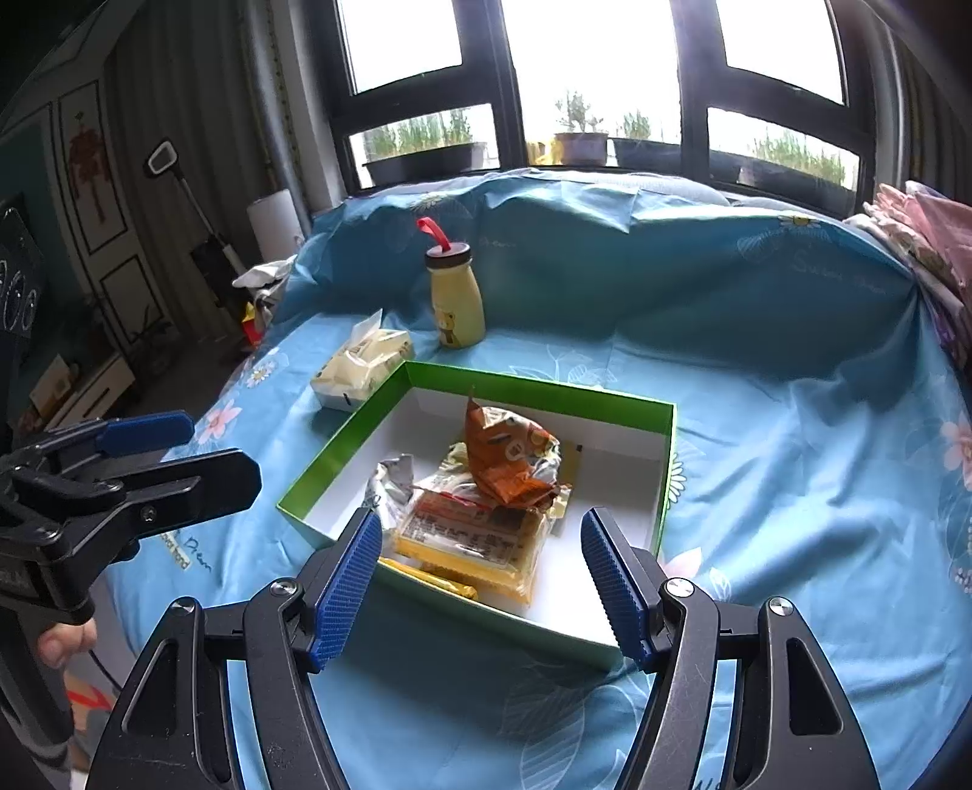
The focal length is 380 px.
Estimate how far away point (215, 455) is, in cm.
8.7
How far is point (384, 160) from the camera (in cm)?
116.9
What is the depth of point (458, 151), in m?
1.079
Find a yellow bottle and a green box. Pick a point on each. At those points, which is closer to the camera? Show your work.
Yellow bottle: pixel (457, 302), depth ≈ 48.6 cm
Green box: pixel (622, 434), depth ≈ 32.5 cm
Depths: 32.5 < 48.6
Answer: green box
